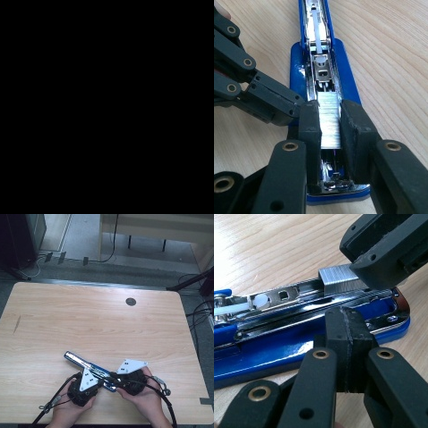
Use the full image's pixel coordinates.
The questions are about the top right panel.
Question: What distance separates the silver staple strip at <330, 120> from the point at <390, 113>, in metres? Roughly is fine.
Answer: 0.08

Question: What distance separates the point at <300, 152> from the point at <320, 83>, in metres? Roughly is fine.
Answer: 0.07

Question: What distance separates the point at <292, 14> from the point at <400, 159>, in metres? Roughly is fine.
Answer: 0.20

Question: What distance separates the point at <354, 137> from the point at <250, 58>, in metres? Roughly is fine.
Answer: 0.08

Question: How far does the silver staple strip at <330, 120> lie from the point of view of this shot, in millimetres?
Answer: 97

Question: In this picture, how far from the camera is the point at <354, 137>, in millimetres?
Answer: 73

